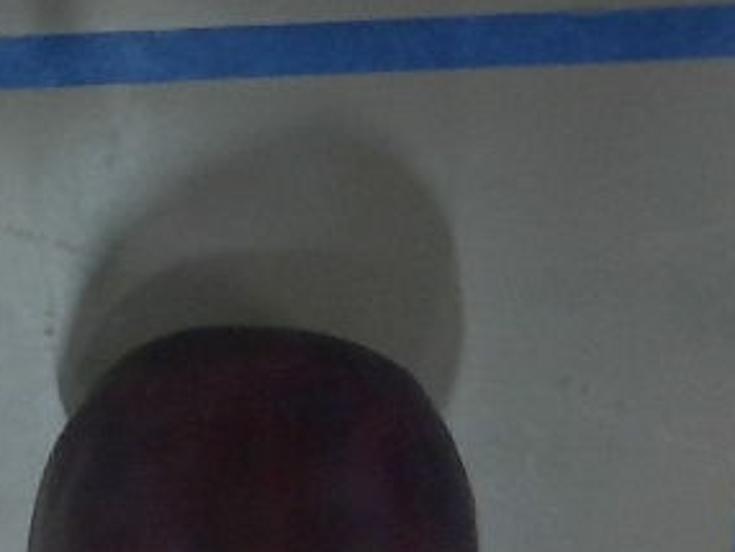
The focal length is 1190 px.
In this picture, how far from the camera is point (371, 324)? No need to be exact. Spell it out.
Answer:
two hundred thirty-six millimetres
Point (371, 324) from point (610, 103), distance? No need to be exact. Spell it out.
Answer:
sixty-one millimetres
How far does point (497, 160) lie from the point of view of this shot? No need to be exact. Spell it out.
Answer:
two hundred twenty-three millimetres
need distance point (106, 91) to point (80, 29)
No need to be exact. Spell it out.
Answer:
twelve millimetres
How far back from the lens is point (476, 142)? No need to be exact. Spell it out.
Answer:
two hundred twenty-one millimetres
